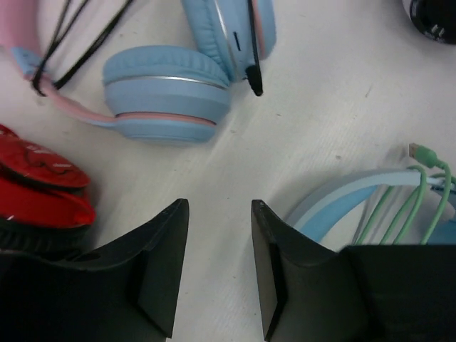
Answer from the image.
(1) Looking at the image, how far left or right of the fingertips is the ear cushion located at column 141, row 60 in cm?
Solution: Left 4.2 cm
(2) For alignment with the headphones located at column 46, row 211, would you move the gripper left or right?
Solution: Left
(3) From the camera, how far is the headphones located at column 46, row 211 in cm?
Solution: 16.0 cm
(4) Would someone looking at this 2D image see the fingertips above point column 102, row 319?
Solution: Yes
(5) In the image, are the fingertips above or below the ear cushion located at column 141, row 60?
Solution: Below
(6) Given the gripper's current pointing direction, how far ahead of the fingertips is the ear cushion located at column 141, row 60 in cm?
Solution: 6.2 cm
